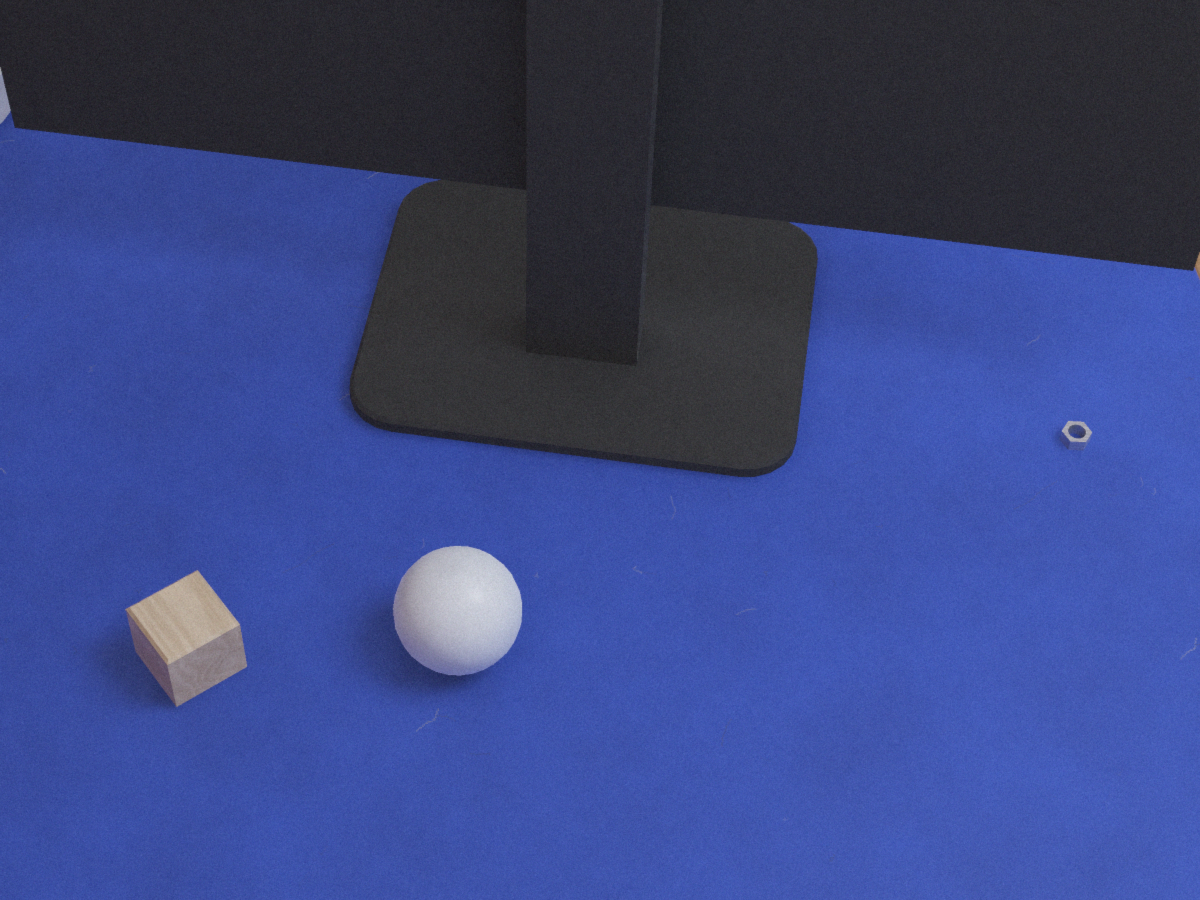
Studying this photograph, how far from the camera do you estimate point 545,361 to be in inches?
43.71

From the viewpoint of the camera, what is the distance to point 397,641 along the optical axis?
1016 mm

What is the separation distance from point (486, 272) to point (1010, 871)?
1.329 feet

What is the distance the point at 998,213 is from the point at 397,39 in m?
0.284

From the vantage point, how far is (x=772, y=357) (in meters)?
1.116

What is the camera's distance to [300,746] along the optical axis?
98.0 cm

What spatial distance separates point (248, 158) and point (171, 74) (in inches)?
6.71

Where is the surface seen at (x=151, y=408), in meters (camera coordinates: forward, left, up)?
(1.098, 0.219, 0.020)

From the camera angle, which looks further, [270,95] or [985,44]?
[270,95]

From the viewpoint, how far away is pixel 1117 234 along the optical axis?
3.384ft

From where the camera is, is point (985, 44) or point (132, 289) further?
point (132, 289)

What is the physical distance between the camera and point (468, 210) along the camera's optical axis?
1.175 meters

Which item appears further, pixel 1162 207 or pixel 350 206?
pixel 350 206

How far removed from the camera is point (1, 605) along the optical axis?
1.023 m

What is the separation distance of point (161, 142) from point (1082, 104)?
0.430 meters

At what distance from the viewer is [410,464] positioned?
1.080m

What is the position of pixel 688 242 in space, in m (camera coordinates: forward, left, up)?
(1.164, -0.046, 0.107)
